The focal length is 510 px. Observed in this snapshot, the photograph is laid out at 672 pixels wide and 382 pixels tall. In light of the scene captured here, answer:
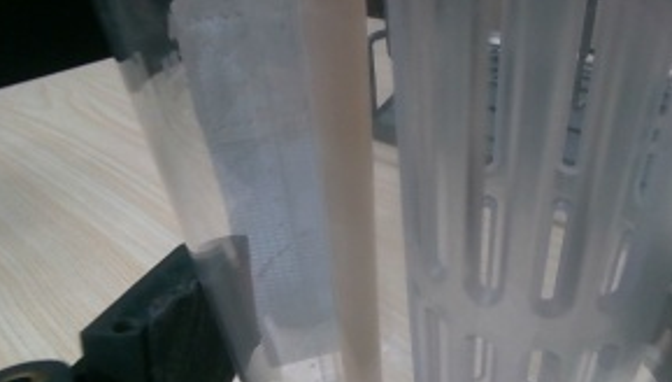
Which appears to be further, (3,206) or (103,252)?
(3,206)

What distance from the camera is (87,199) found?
282 mm

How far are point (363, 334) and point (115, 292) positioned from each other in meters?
0.174

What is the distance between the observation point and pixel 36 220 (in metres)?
0.269

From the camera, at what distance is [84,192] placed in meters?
0.288

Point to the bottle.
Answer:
(508,210)

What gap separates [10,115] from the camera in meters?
0.397

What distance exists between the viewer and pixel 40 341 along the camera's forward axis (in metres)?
0.196

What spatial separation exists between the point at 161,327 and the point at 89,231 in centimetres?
20.9

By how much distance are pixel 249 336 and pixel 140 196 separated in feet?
0.725

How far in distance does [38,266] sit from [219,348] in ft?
0.622

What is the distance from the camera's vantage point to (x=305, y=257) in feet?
0.217

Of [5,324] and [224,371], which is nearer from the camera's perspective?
[224,371]

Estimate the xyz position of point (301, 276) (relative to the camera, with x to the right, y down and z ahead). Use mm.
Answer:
(-4, 11, 68)

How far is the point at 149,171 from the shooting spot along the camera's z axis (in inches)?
11.87

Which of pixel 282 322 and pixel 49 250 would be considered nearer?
pixel 282 322

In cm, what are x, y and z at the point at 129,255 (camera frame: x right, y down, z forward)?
(-9.1, 2.9, 23.5)

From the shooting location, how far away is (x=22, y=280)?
228 mm
